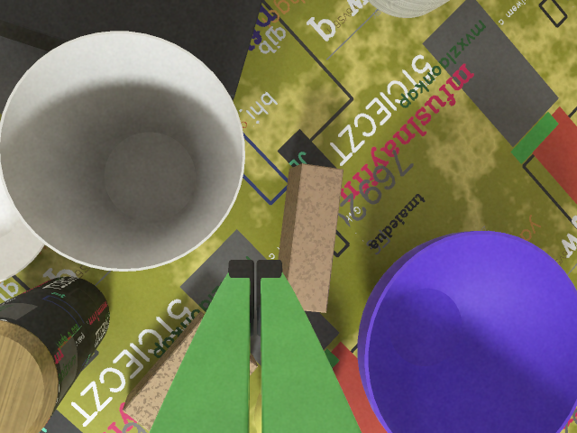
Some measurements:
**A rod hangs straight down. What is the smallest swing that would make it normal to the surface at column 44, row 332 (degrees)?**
About 90°.

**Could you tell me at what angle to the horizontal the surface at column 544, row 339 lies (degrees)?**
About 65°.

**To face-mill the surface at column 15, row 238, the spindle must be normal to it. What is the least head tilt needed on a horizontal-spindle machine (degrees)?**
About 48°.

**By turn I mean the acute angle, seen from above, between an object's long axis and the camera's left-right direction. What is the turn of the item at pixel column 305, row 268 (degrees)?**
About 83°.

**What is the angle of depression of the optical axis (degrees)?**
About 78°.

